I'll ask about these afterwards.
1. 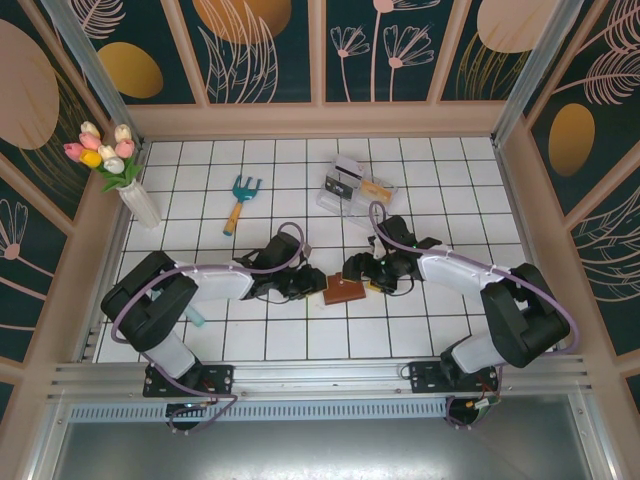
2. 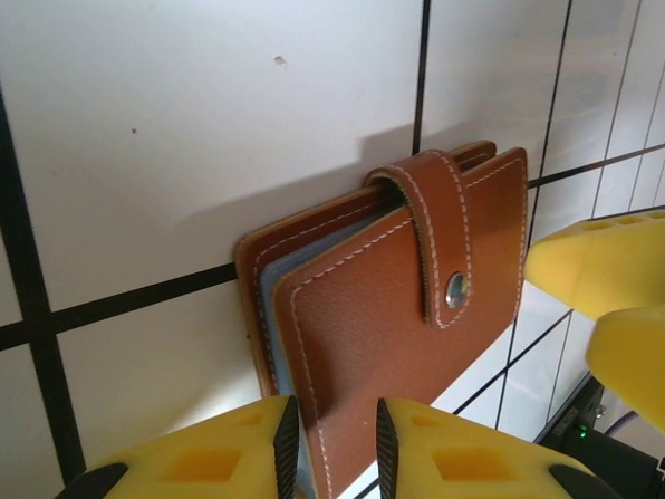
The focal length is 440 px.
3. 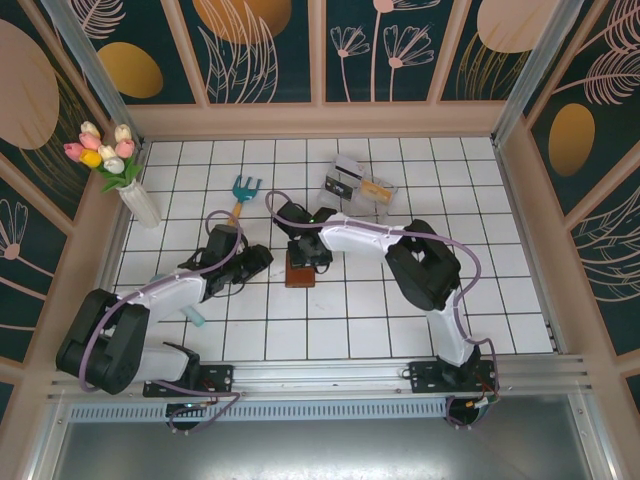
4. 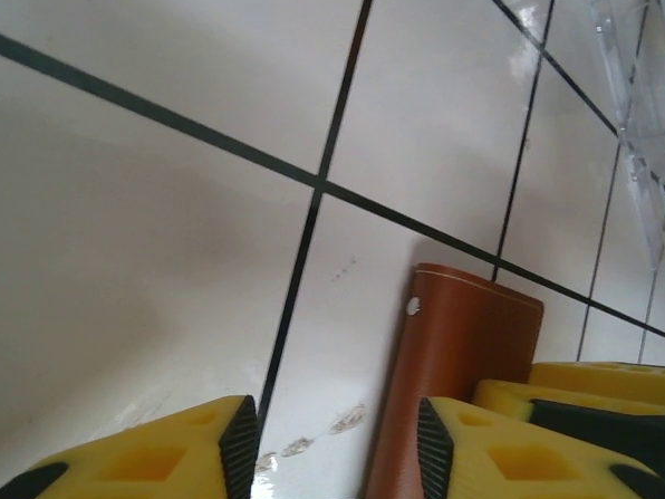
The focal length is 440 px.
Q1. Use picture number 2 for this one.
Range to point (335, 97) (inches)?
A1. 4.0 inches.

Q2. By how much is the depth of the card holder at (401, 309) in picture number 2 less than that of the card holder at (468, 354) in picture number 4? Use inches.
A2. 1.7 inches.

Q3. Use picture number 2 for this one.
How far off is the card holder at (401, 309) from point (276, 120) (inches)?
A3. 2.1 inches.

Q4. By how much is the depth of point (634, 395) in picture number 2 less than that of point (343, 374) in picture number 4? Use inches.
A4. 2.0 inches.

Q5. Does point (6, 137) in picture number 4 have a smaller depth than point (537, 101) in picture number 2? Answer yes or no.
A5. Yes.

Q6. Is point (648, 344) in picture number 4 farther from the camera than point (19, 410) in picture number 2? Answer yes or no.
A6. Yes.

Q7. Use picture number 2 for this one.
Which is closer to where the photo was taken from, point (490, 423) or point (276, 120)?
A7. Point (276, 120).

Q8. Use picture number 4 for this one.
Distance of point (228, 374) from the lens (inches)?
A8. 4.7 inches.

